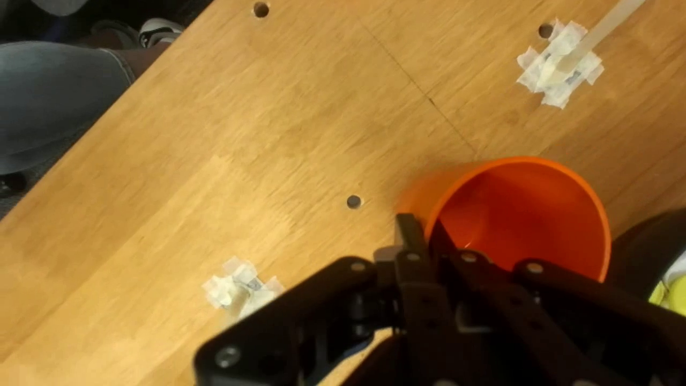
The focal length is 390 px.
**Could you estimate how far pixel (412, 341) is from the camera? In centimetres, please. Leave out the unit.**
8.2

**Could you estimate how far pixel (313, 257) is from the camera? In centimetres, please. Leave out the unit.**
26.5

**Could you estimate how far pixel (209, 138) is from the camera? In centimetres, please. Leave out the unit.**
25.4

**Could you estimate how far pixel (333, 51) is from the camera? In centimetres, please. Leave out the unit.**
24.5

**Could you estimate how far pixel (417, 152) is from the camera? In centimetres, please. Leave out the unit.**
25.4

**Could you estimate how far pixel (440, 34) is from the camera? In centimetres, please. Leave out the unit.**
24.3

